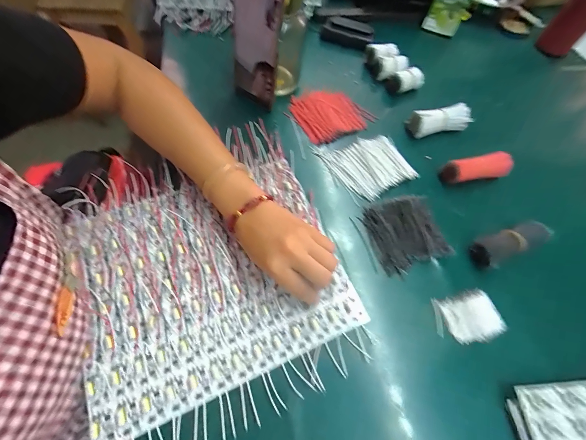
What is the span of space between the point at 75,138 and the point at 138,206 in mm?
1165

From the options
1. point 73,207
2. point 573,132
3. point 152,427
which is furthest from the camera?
point 573,132

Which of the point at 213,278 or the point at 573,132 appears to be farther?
the point at 573,132

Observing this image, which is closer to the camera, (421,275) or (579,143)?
(421,275)

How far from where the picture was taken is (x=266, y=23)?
0.341 meters

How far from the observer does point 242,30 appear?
370 millimetres

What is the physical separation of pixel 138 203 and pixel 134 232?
41 mm

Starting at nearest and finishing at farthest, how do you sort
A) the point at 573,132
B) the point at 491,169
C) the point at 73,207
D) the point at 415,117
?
the point at 73,207 < the point at 491,169 < the point at 415,117 < the point at 573,132

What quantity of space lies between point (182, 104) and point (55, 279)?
22.3 centimetres

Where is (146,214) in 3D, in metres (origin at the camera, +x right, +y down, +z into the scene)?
(-0.182, -0.006, 0.341)

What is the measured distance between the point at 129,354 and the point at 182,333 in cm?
5.4

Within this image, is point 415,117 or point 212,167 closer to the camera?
point 212,167

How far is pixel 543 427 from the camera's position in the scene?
0.867 feet

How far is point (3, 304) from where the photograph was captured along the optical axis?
0.185 metres

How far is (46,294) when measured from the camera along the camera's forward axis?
214mm

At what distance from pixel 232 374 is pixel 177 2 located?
0.619 meters

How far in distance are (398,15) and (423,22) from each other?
0.051m

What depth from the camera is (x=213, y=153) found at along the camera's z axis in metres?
0.315

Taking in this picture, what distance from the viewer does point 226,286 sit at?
318 mm

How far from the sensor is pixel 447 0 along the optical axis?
511mm

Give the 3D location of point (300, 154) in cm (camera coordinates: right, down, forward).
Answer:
(1.1, -10.0, 41.5)

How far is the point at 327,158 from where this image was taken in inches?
16.17

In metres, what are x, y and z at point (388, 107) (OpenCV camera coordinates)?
(0.177, -0.208, 0.506)
